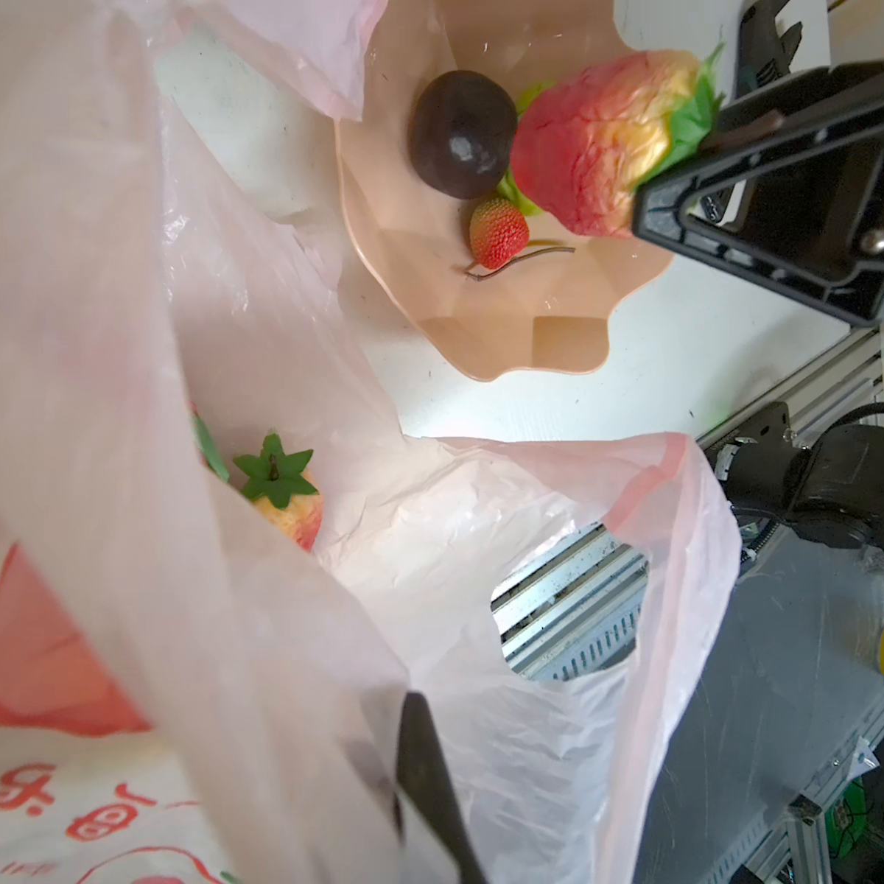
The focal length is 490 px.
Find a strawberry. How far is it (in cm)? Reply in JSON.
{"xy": [498, 234], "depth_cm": 32.6}
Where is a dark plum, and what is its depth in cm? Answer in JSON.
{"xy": [464, 115], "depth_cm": 28.5}
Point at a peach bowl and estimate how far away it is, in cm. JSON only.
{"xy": [527, 317], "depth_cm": 34.7}
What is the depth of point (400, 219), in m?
0.318
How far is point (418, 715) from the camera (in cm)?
7.7
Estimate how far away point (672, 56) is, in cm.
14.9
